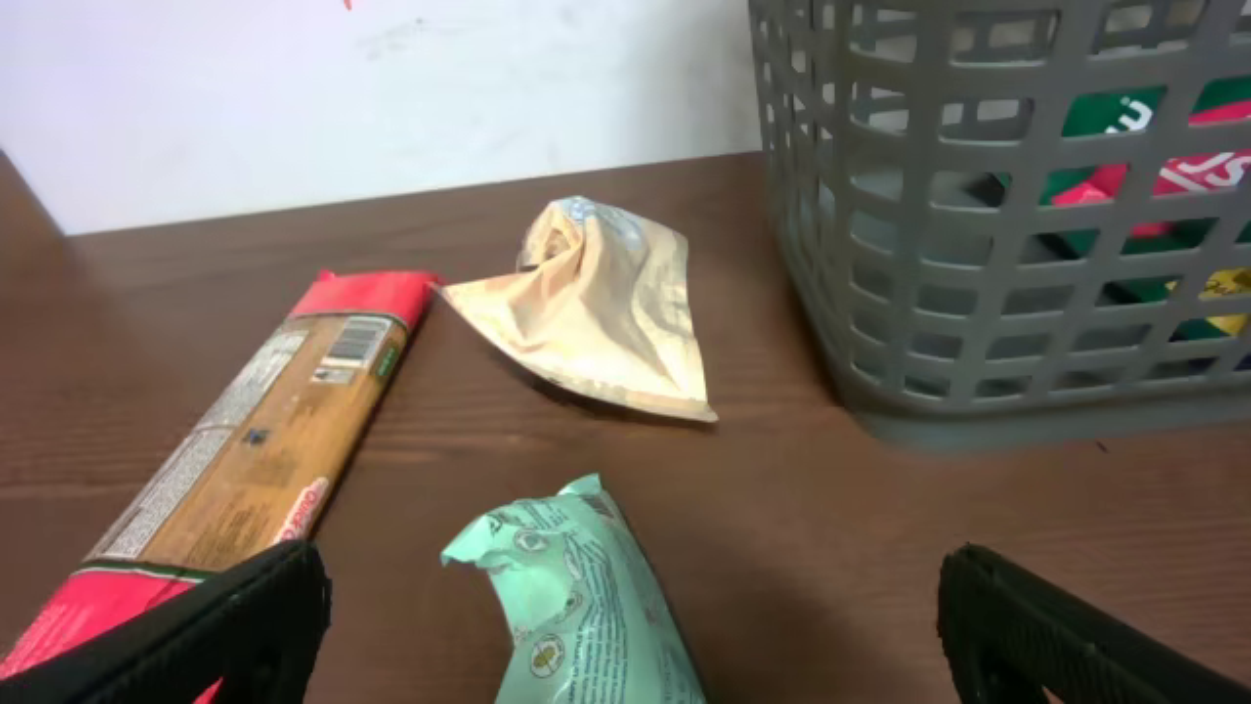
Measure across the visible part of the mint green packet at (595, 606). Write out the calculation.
Physical size ~ 5.6 cm
Endpoints: (512, 639), (658, 583)
Size in the image = sqrt((658 - 512)**2 + (639 - 583)**2) = 156 px
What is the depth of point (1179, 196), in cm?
20.3
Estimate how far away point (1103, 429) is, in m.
0.29
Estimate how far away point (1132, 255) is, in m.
0.22
